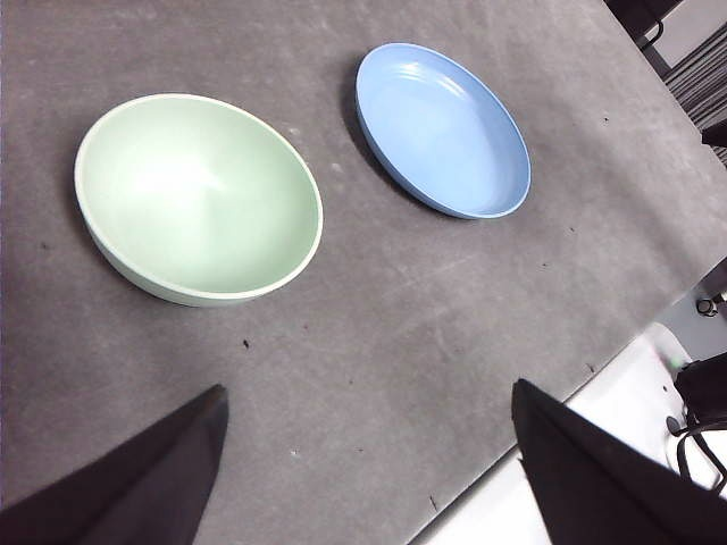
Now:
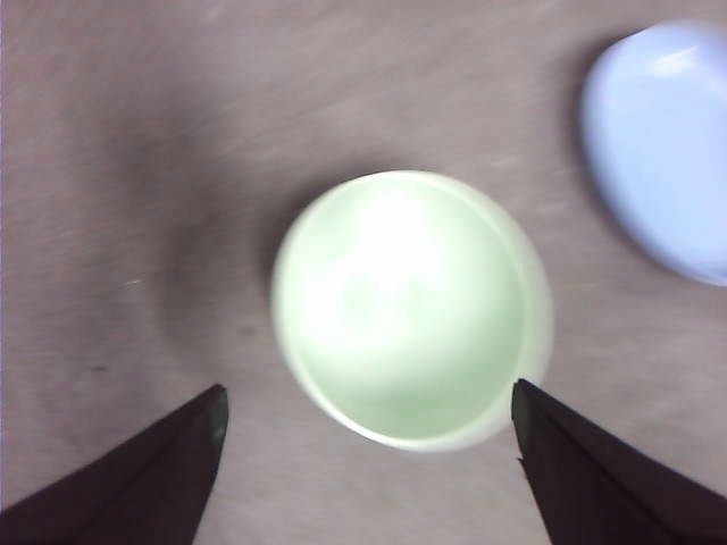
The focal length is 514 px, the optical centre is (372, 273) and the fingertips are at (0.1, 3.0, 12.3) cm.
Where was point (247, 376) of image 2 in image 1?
[48, 285]
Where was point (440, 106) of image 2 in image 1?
[236, 82]
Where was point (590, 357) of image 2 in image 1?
[379, 274]
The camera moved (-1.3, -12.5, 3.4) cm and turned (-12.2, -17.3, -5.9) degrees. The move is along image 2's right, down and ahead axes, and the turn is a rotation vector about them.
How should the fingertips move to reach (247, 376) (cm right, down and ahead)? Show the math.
In image 1: (48, 285)
Lens distortion: small
With the camera's turn undone = (48, 285) rotated by (12.2, 17.3, 5.9) degrees = (236, 157)
Parallax in y = 157 - 376 = -219 px
Pixels from centre = 157 - 273 = -116 px
Depth = (focal length * move down - pixels from centre * move ahead) / parallax = (514 * (-12.5) - (-116) * 3.4) / (-219) = (-6425 - (-394.4)) / (-219) = -6030.6 / (-219) = 27.5 cm
Right of the camera = (x - centre x) * depth / focal length = (247 - 372) * 27.5 / 514 = -6.7 cm
Down from the camera = (y - centre y) * depth / focal length = (376 - 273) * 27.5 / 514 = 5.5 cm
From the fingertips = (right, down, depth) - fingertips = (-6.7, 5.5, 27.5) - (0.1, 3.0, 12.3) = (-6.8, 2.5, 15.2) cm
Between the fingers? no
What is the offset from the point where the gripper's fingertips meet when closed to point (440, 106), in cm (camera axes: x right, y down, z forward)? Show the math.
In image 1: (236, 82)
Lens distortion: small
With the camera's turn undone = (236, 82) rotated by (12.2, 17.3, 5.9) degrees = (416, -54)
Parallax in y = -54 - 106 = -160 px
Pixels from centre = -54 - 273 = -327 px
Depth = (focal length * move down - pixels from centre * move ahead) / parallax = (514 * (-12.5) - (-327) * 3.4) / (-160) = (-6425 - (-1111.8)) / (-160) = -5313.2 / (-160) = 33.2 cm
Right of the camera = (x - centre x) * depth / focal length = (440 - 372) * 33.2 / 514 = 4.4 cm
Down from the camera = (y - centre y) * depth / focal length = (106 - 273) * 33.2 / 514 = -10.8 cm
From the fingertips = (right, down, depth) - fingertips = (4.4, -10.8, 33.2) - (0.1, 3.0, 12.3) = (4.3, -13.8, 20.9) cm
Between the fingers? no
